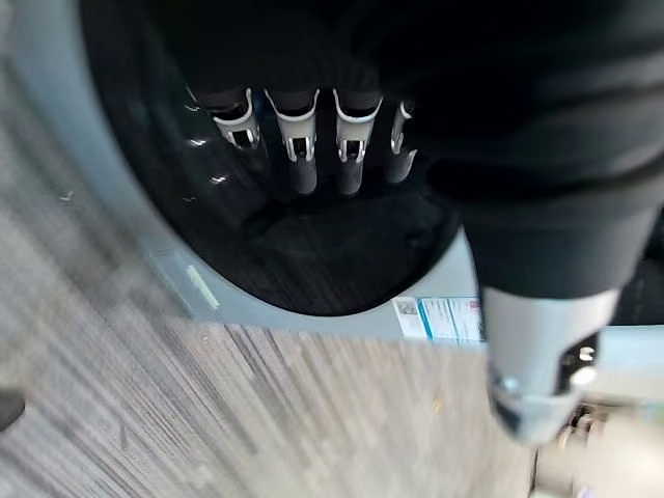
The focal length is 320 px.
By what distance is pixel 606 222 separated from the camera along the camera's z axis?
0.204ft

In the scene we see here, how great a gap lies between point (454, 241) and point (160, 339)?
0.602 metres

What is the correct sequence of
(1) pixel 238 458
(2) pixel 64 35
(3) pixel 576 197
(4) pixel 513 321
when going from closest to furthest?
(3) pixel 576 197 → (4) pixel 513 321 → (2) pixel 64 35 → (1) pixel 238 458

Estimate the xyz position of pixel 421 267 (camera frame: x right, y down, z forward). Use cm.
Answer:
(8.8, 0.0, 35.3)

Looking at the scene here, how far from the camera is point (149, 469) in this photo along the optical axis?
63.3 centimetres

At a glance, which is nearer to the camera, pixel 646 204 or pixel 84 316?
pixel 646 204

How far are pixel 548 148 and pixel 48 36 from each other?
61.7cm

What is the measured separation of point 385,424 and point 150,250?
1.234 meters

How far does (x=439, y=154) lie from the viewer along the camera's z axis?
68 mm

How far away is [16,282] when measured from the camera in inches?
18.85

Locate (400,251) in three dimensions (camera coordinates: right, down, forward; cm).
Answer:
(6.7, -1.7, 35.8)

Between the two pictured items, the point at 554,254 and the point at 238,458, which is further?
the point at 238,458

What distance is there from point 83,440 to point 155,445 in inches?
5.16

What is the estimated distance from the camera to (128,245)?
60.1cm

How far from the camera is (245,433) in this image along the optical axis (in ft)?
2.689

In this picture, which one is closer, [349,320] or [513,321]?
[513,321]

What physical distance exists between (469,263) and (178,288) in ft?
1.708

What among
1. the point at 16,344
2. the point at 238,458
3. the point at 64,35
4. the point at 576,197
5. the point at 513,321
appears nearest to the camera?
the point at 576,197

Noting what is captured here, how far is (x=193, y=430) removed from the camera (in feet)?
2.324

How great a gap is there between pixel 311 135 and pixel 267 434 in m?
0.916

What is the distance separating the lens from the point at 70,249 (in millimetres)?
532

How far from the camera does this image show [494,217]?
0.227 ft

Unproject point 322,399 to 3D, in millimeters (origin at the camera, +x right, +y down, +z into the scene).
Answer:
(-61, 439, 1070)
